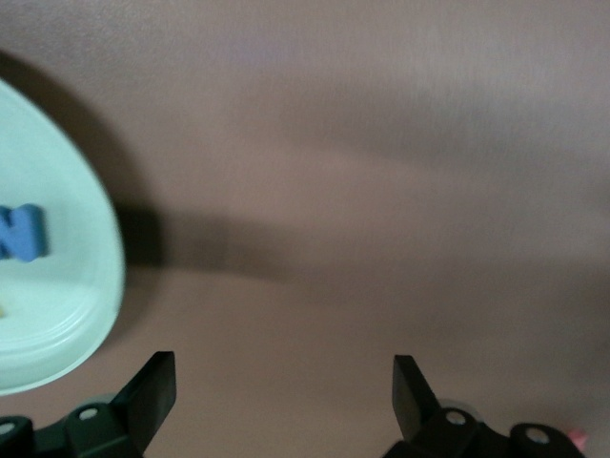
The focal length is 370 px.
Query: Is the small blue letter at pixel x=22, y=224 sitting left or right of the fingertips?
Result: My answer: left.
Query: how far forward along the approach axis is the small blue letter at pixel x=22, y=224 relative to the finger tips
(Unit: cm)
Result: About 3.4 cm along the axis.
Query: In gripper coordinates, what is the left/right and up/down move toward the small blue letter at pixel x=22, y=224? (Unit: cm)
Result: Shift 14.0 cm left and 6.4 cm up.
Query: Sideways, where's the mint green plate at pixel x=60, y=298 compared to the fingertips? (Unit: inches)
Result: My estimate is 5.4 in left.
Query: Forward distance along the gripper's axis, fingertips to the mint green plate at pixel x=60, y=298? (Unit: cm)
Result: It's 5.4 cm.
